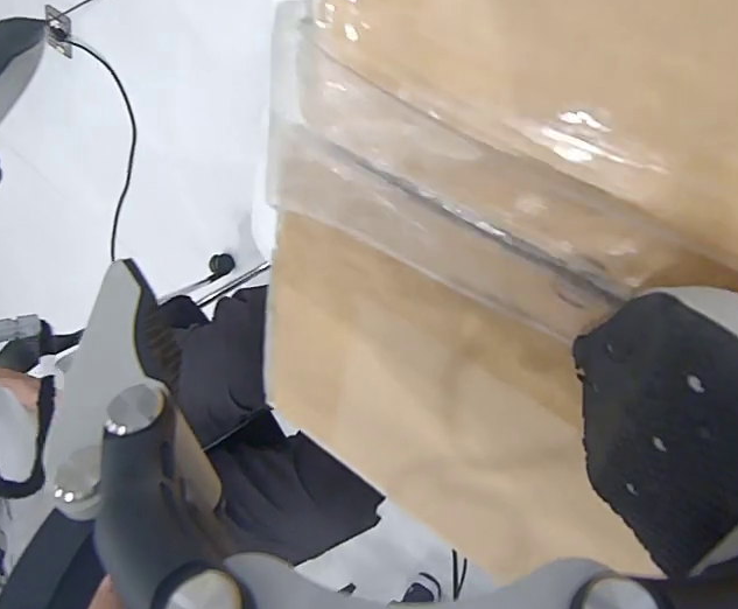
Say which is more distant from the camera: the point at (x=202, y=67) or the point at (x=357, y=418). The point at (x=202, y=67)
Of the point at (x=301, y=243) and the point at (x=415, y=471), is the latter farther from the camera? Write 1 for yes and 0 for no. 1
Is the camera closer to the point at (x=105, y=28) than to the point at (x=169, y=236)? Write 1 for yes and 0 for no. 1
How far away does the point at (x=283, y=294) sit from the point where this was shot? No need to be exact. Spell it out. Seventeen centimetres
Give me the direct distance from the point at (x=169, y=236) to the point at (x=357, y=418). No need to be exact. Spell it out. One hundred sixty-three centimetres
